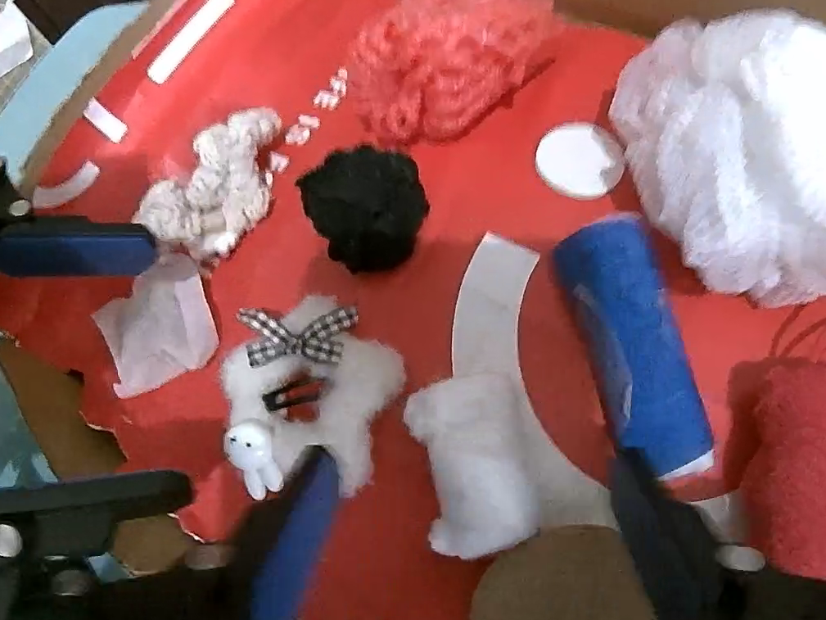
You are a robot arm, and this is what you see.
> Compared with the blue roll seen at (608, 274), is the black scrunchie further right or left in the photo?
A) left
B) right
A
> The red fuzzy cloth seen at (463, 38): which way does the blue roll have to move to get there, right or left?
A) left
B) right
A
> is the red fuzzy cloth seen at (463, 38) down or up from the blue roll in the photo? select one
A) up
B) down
A
